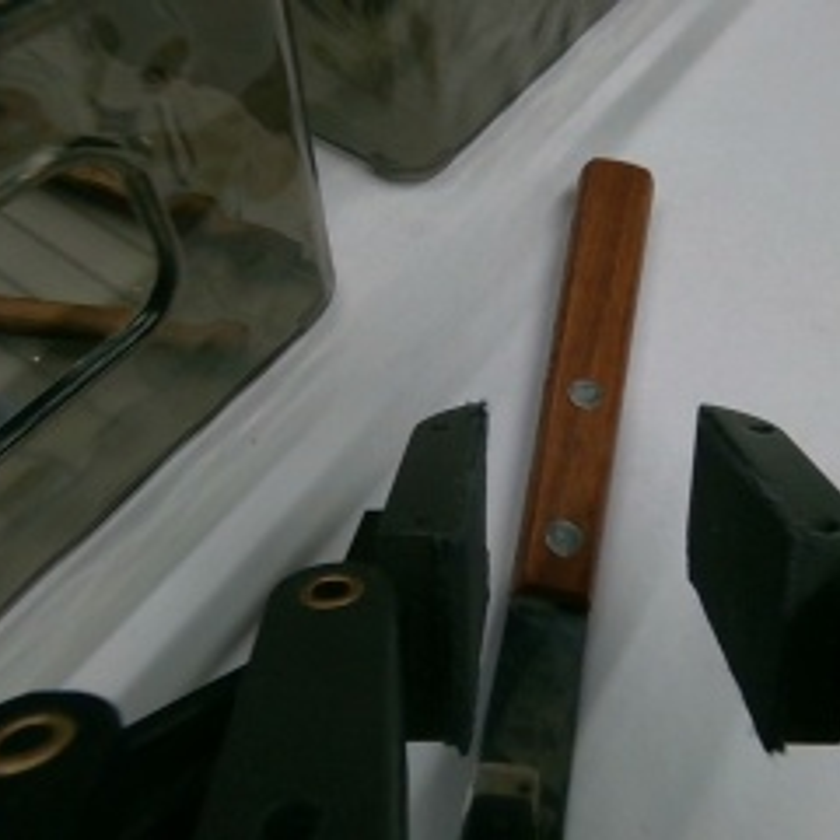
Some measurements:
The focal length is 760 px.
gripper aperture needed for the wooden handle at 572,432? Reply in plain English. Close to 1.4cm.
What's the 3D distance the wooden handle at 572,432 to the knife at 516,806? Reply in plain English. About 5.9cm.
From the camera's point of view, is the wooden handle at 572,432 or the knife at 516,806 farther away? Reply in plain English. The wooden handle is more distant.
